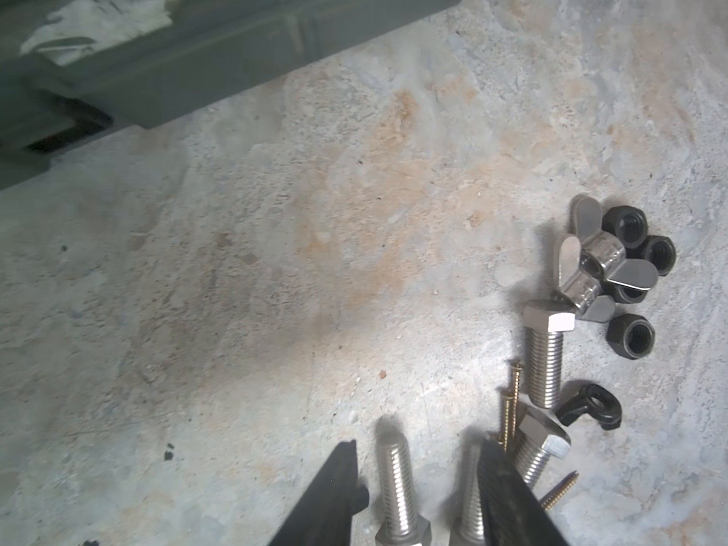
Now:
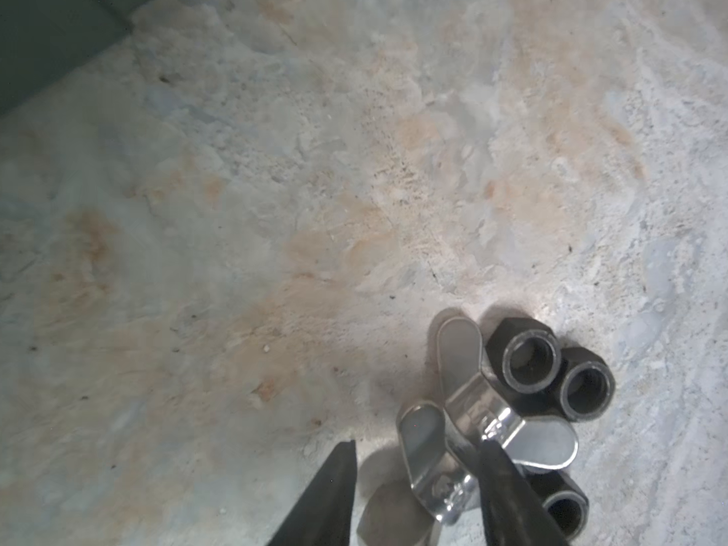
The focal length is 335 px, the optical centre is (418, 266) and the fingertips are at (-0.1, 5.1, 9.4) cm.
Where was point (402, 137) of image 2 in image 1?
[568, 89]
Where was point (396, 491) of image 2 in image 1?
[539, 303]
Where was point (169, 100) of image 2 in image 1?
[458, 43]
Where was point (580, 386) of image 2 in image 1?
[653, 257]
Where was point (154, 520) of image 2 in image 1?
[397, 287]
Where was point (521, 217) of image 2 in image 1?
[625, 150]
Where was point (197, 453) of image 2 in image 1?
[429, 249]
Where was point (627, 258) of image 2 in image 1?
[682, 189]
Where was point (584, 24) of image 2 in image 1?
[668, 49]
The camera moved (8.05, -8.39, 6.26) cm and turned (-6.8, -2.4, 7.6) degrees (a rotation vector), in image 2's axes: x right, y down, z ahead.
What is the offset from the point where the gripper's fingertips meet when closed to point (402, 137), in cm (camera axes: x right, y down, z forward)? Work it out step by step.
Same point in image 1: (568, 89)
Lens distortion: small
Without the rotation = (568, 89) rotated by (6.8, 2.4, -7.6) degrees = (568, 8)
Parallax in x = 568 - 402 = 166 px
Pixels from centre = 568 - 418 = 150 px
Depth = (focal length * move right - pixels from centre * move ahead) / parallax = (335 * 8.05 - 150 * 6.26) / 166 = (2696.75 - 939) / 166 = 1757.75 / 166 = 10.6 cm
Right of the camera: about -0.5 cm
Down from the camera: about -3.8 cm
Offset = (right, down, depth) - fingertips = (-0.5, -3.8, 10.6) - (-0.1, 5.1, 9.4) = (-0.4, -8.9, 1.2) cm
Would the fingertips close on that exact spot? no
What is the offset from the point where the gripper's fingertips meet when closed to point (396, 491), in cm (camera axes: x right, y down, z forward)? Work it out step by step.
Same point in image 1: (539, 303)
Lens distortion: small
Without the rotation = (539, 303) rotated by (6.8, 2.4, -7.6) degrees = (556, 246)
Parallax in y = 246 - 491 = -245 px
Pixels from centre = 246 - 266 = -20 px
Depth = (focal length * move down - pixels from centre * move ahead) / parallax = (335 * (-8.39) - (-20) * 6.26) / (-245) = (-2810.65 - (-125.2)) / (-245) = -2685.45 / (-245) = 11.0 cm
Right of the camera: about -0.7 cm
Down from the camera: about 6.9 cm
Offset = (right, down, depth) - fingertips = (-0.7, 6.9, 11.0) - (-0.1, 5.1, 9.4) = (-0.6, 1.8, 1.6) cm
Would the fingertips close on that exact spot? no
